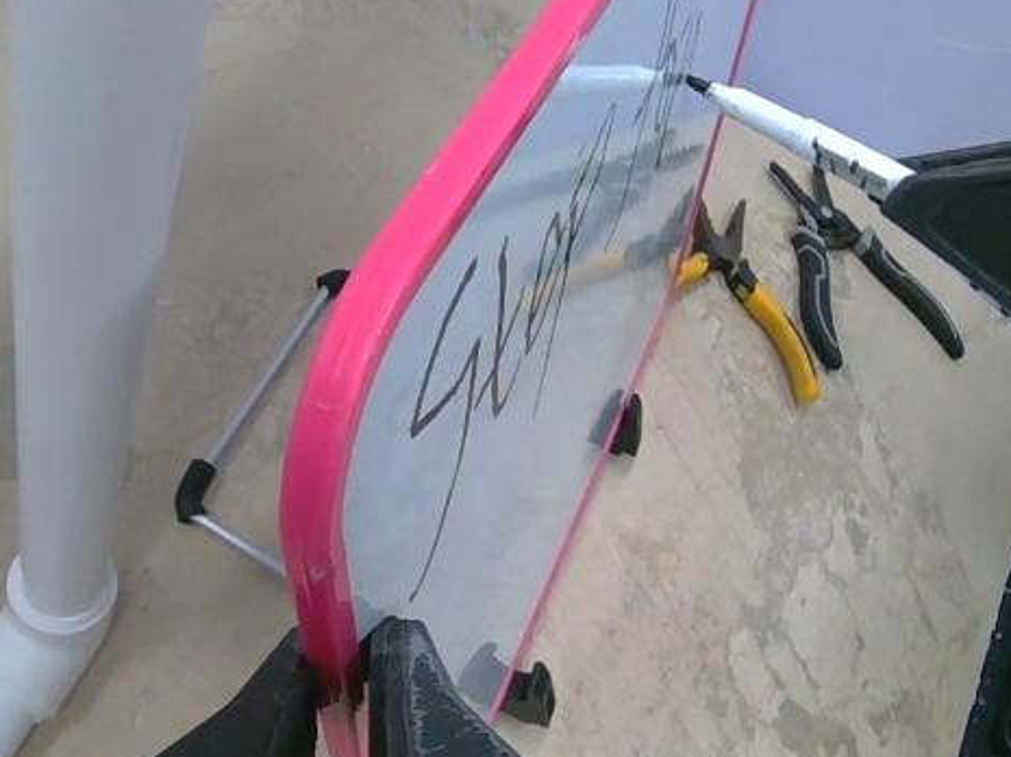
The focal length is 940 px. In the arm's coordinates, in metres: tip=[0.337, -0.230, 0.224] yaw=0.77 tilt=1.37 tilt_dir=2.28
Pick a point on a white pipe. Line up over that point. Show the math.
White pipe: pixel (109, 9)
Where the gripper would land: (360, 638)
Offset right in the picture ≈ -0.051 m
Offset up in the picture ≈ 0.061 m
Picture right, in the arm's axes = (cos(yaw), sin(yaw)) = (cos(0.77), sin(0.77)) = (0.718, 0.696)
Picture up, in the arm's axes = (-sin(yaw), cos(yaw)) = (-0.696, 0.718)
Move = offset right · picture right + offset up · picture up = -0.051 · (0.718, 0.696) + 0.061 · (-0.696, 0.718) = (-0.079, 0.008) m
Target = tip + move = (0.337, -0.230) + (-0.079, 0.008) = (0.258, -0.222) m
Length of the move = √((-0.079)² + 0.008²) = 0.079 m
Already lined up (within 0.02 m)? 0.079 ≥ 0.02, so no
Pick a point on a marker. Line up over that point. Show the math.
Marker: pixel (820, 144)
Where the gripper would land: (360, 638)
Offset right in the picture ≈ 0.130 m
Offset up in the picture ≈ 0.161 m
Picture right, in the arm's axes = (cos(yaw), sin(yaw)) = (cos(0.77), sin(0.77)) = (0.718, 0.696)
Picture up, in the arm's axes = (-sin(yaw), cos(yaw)) = (-0.696, 0.718)
Move = offset right · picture right + offset up · picture up = 0.130 · (0.718, 0.696) + 0.161 · (-0.696, 0.718) = (-0.019, 0.206) m
Target = tip + move = (0.337, -0.230) + (-0.019, 0.206) = (0.318, -0.024) m
Length of the move = √((-0.019)² + 0.206²) = 0.207 m
Already lined up (within 0.02 m)? 0.207 ≥ 0.02, so no
